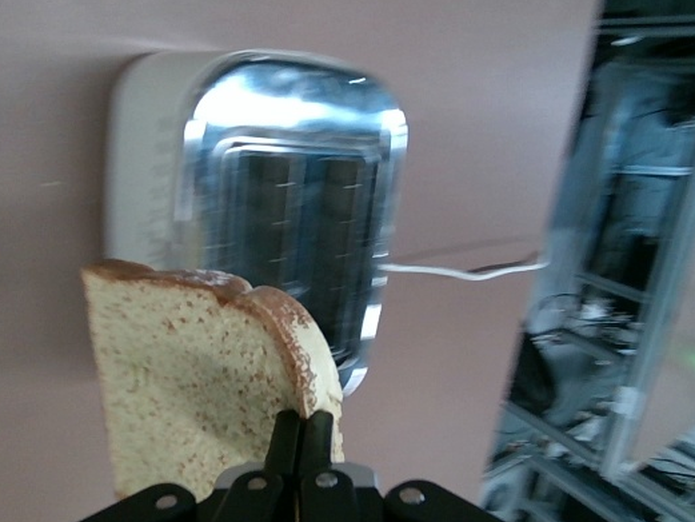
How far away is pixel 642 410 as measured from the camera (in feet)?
4.74

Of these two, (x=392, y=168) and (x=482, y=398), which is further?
(x=482, y=398)

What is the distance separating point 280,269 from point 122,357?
12.1 centimetres

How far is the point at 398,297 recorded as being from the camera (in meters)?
0.66

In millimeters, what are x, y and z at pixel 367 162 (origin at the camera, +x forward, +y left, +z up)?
(338, -13, 65)

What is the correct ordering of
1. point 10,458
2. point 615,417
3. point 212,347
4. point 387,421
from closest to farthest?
point 212,347, point 10,458, point 387,421, point 615,417

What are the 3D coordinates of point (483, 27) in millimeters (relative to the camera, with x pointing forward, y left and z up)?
(605, -161, 277)

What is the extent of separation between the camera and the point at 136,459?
226mm

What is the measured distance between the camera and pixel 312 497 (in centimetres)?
11.1

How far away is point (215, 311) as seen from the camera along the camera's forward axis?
186 mm

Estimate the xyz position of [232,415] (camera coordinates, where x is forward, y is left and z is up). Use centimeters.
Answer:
(18.5, 4.1, -5.6)

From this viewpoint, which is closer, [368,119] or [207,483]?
[207,483]

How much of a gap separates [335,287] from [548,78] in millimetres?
516

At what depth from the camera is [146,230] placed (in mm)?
315

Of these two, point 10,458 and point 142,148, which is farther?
point 10,458

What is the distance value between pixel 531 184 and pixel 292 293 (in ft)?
1.76

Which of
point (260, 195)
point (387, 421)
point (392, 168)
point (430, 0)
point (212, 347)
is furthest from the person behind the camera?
point (387, 421)

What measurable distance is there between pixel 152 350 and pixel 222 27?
0.32 metres

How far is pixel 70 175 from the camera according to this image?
0.39 metres

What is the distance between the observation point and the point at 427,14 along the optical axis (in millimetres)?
550

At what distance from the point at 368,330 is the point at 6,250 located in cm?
28.0

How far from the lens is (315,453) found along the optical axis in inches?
5.21

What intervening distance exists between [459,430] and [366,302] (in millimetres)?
552
